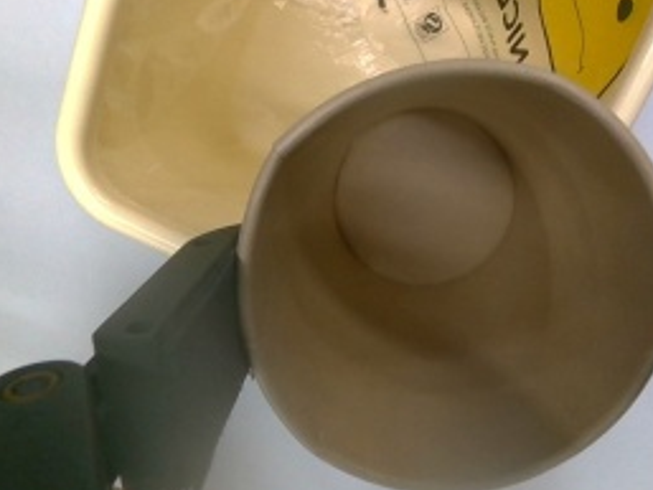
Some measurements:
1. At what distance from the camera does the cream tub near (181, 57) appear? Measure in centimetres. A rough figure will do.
Roughly 22cm from the viewpoint.
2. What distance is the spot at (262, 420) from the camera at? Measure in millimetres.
Roughly 364mm from the viewpoint.
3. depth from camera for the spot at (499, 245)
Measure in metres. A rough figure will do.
The depth is 0.17m.
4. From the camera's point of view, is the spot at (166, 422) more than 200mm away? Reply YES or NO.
NO
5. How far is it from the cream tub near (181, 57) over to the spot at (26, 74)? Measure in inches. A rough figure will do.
Around 6in, point to point.
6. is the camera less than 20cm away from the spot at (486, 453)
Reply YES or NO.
YES
